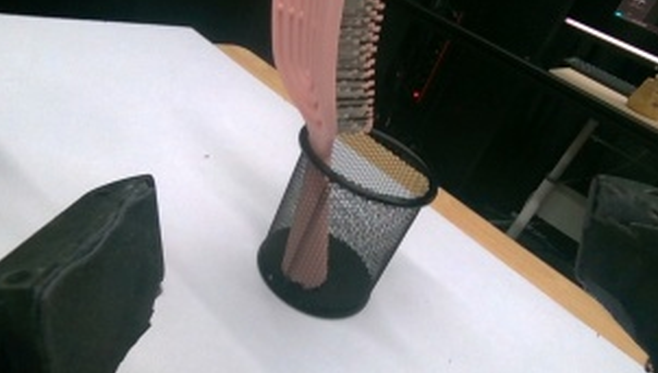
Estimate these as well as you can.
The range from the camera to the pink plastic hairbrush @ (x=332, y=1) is 19.4cm.
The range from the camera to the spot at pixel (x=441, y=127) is 201.5cm.
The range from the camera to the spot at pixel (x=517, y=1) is 165.1cm.
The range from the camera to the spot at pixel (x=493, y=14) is 177.9cm.
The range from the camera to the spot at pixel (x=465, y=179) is 177.0cm.
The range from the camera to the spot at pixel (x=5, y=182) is 29.3cm.
